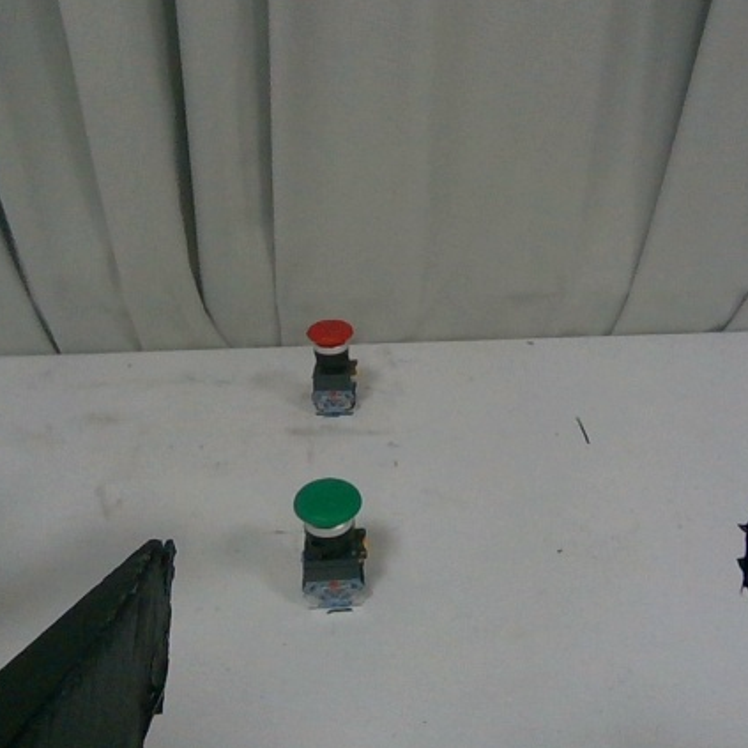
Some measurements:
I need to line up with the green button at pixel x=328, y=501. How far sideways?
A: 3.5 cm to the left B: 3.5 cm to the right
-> A
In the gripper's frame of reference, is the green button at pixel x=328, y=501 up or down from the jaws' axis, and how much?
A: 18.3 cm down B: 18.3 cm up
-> A
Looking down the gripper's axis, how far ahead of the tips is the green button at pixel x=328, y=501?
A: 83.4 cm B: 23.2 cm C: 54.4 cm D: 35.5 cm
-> B
